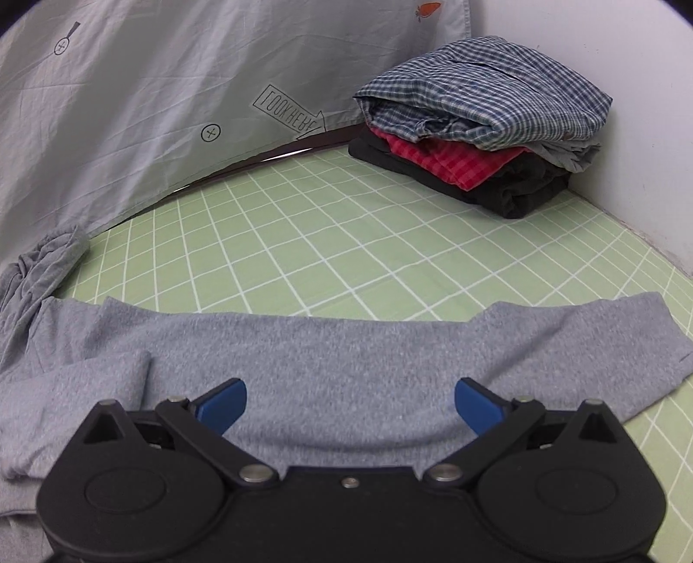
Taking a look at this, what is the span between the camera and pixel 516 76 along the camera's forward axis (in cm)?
25.6

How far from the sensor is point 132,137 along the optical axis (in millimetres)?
328

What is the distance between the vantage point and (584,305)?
22.2cm

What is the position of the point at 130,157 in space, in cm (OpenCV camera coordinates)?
(-31.4, -20.0, 34.2)

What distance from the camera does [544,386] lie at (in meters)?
0.17

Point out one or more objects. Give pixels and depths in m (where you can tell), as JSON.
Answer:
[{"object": "white wall", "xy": [606, 57]}, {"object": "mat", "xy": [289, 231], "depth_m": 0.320}]

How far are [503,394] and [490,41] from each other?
45.9cm

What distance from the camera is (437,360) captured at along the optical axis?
0.20 metres

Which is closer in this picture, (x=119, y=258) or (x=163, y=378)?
(x=163, y=378)

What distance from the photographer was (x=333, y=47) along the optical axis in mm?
371

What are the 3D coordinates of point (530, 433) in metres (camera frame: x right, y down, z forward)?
(0.047, 0.036, 0.071)

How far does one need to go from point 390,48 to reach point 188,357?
535mm

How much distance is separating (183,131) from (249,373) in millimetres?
354

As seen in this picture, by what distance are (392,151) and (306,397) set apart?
0.996 feet

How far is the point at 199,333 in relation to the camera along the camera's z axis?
0.22 meters

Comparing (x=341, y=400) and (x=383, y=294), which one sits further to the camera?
(x=383, y=294)

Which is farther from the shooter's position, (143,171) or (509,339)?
(143,171)

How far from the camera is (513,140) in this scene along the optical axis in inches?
9.12
